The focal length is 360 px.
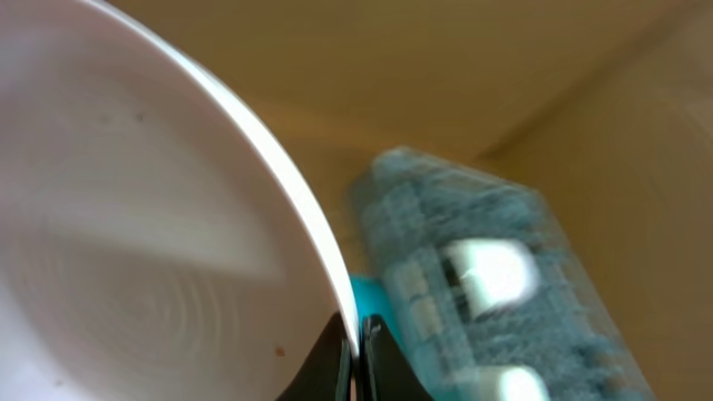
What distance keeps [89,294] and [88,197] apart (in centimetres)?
3.5

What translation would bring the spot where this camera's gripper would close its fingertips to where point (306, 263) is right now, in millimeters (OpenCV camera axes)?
(-13, -16, 7)

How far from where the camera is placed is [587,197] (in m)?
0.881

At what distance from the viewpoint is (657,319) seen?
0.773 metres

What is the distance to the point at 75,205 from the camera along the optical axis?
12.0 cm

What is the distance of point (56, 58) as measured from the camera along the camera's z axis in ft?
0.327

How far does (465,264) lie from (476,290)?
0.038m

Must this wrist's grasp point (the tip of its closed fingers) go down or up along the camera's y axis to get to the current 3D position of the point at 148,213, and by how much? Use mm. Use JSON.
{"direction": "up", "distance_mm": 30}

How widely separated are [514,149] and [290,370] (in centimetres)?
103.8

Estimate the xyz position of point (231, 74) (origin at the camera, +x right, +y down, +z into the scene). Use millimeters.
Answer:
(-190, -192, 540)

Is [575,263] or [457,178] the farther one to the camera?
[575,263]

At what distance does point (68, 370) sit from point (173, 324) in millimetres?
44

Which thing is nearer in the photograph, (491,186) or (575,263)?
(491,186)

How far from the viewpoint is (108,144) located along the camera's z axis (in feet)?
0.363

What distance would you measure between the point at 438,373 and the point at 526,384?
10.1 centimetres

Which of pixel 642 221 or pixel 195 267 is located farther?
pixel 642 221

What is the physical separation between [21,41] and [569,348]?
862 mm

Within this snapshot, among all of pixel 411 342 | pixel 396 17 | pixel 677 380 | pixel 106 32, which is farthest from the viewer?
pixel 677 380

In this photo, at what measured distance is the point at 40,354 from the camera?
0.126m

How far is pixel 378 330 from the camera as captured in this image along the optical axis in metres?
0.080

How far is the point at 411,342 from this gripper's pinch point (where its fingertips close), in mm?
382

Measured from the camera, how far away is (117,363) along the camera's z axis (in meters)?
0.128

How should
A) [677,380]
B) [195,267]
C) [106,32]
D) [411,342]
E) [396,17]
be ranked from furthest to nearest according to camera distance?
[677,380] → [396,17] → [411,342] → [195,267] → [106,32]

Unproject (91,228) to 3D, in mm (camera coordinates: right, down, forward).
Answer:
(-90, 9, 121)

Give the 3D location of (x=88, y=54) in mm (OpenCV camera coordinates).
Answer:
(-73, -40, 96)

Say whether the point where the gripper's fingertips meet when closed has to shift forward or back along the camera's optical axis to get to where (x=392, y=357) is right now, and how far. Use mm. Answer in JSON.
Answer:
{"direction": "back", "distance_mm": 27}

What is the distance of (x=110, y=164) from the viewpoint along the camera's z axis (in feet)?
0.373
